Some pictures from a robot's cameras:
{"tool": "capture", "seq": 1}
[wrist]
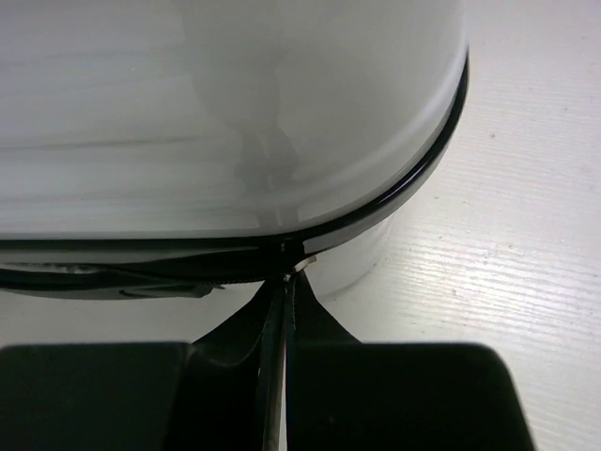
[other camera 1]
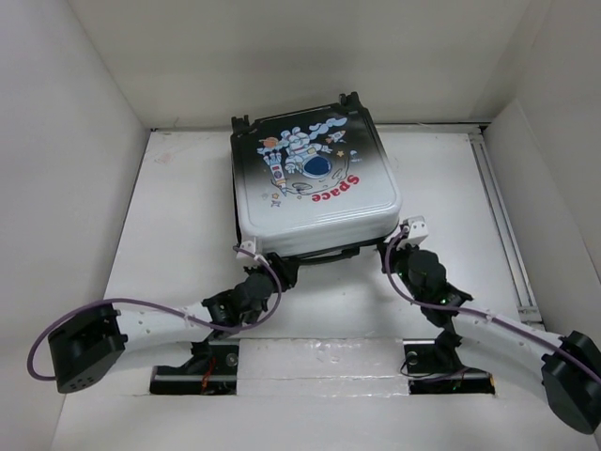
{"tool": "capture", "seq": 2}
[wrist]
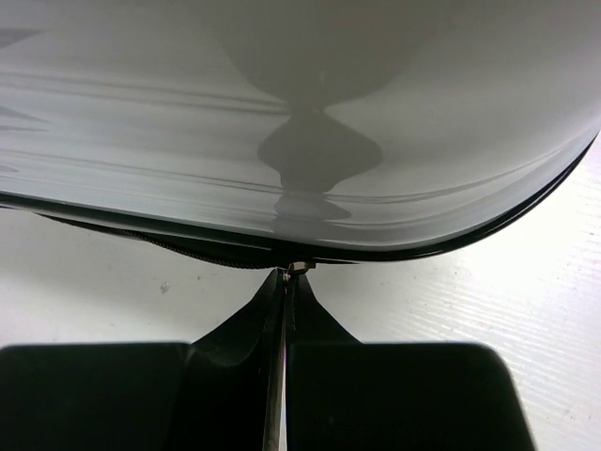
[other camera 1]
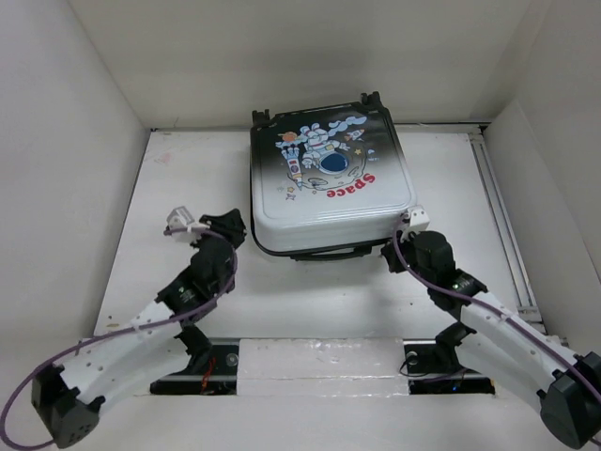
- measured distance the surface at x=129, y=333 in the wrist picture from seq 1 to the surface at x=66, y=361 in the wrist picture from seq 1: 246 millimeters
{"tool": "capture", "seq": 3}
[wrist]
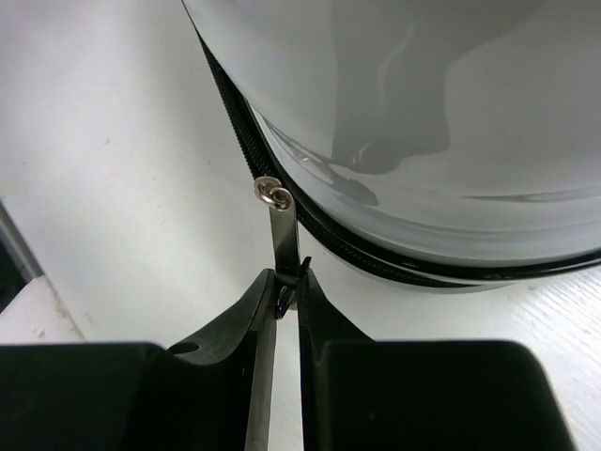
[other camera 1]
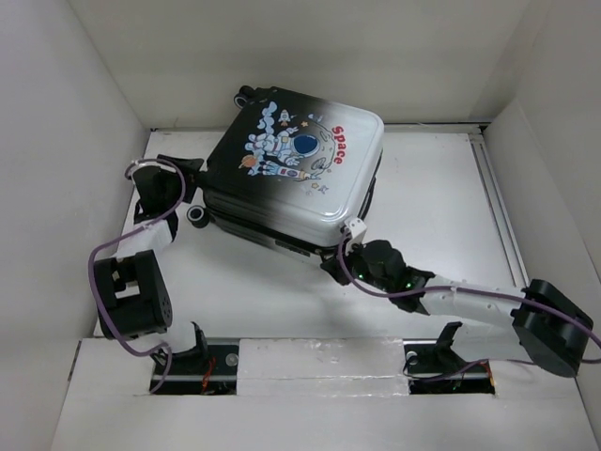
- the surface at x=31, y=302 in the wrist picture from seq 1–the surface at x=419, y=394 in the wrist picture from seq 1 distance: 325 millimeters
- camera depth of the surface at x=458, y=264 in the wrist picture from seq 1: 232 millimeters
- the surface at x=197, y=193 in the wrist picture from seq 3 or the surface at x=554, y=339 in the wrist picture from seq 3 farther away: the surface at x=197, y=193 in the wrist picture from seq 3
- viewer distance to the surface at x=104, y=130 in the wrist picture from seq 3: 336 millimeters
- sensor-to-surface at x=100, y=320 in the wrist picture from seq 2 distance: 269 millimeters
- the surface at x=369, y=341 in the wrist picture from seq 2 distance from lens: 232 millimeters
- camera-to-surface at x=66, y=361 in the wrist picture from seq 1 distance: 33 millimeters
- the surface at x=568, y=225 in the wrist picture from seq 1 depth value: 230 millimeters
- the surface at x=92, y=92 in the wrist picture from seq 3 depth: 355 millimeters
